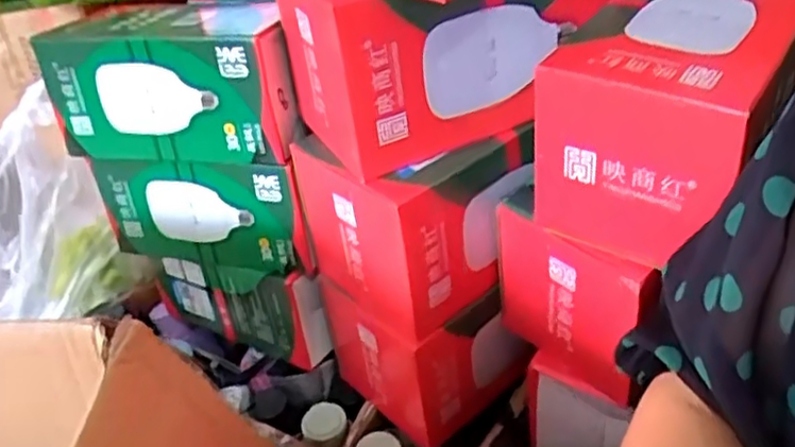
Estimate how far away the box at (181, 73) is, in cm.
60.7
